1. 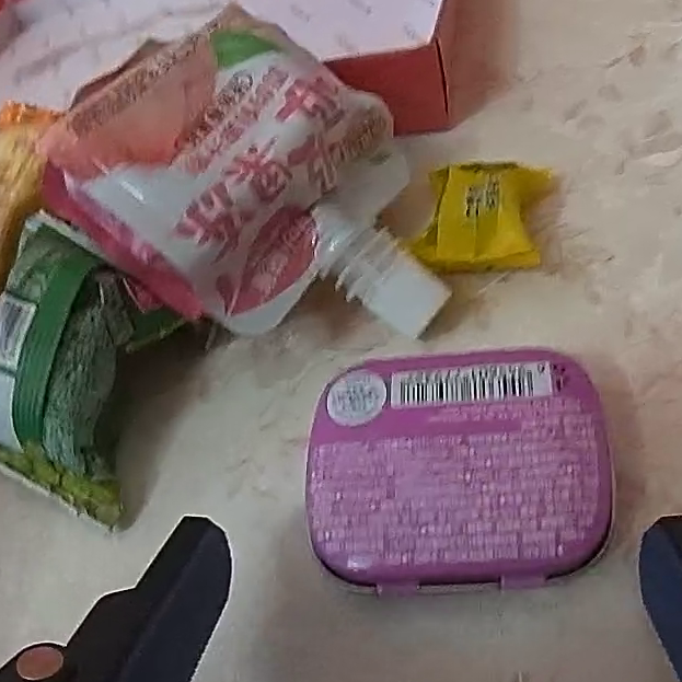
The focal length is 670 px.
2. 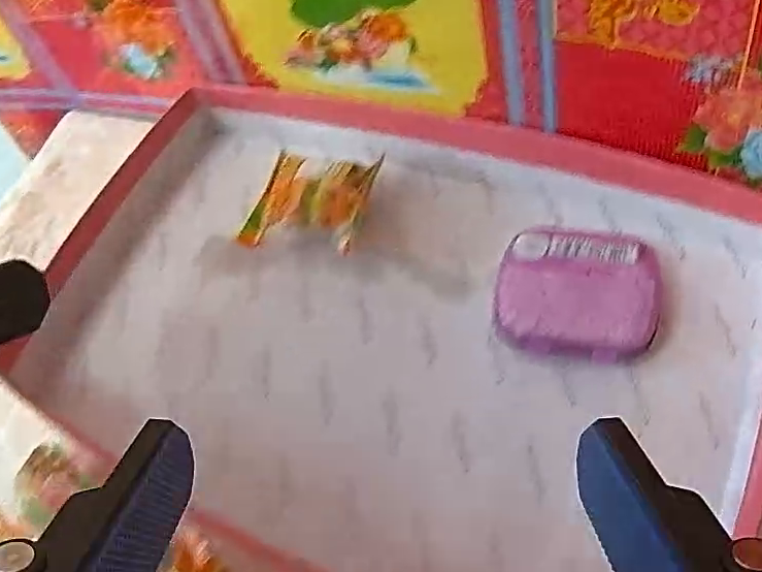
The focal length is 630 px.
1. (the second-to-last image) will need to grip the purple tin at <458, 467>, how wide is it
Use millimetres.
From the image, the width of the purple tin at <458, 467> is estimated at 57 mm.
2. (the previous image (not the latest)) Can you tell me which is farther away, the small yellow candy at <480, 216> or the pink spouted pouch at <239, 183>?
Of the small yellow candy at <480, 216> and the pink spouted pouch at <239, 183>, the more remote from the camera is the small yellow candy.
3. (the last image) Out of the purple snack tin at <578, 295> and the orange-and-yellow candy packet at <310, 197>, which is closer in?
The purple snack tin at <578, 295> and the orange-and-yellow candy packet at <310, 197> differ in depth, and the closer of them is the purple snack tin.
